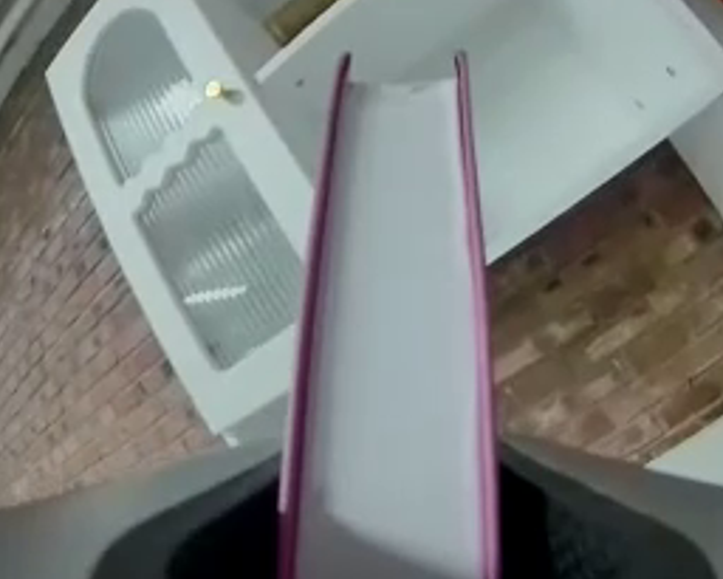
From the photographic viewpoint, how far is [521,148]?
589 millimetres

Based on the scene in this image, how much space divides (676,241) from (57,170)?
4.818 ft

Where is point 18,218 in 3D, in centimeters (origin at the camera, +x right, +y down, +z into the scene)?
(-108.6, -19.1, 114.6)

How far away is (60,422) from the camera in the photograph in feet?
3.859

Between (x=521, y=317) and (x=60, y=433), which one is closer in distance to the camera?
(x=521, y=317)

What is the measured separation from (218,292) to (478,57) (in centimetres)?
51.3

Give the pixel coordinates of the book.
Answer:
(393, 444)

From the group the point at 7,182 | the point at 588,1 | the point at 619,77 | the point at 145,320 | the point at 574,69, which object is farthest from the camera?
the point at 7,182

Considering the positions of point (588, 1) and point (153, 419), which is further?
point (153, 419)

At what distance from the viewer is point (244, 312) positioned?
0.500m

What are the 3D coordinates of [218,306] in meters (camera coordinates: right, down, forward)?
(-0.173, 0.023, 0.512)

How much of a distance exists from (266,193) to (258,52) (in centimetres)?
24.8

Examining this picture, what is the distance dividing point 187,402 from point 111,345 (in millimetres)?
275

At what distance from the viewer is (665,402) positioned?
63.1 centimetres

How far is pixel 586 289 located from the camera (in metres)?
0.651

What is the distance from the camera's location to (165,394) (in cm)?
98.6

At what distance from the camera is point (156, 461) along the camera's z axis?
1036mm

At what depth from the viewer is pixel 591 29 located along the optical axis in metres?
0.451
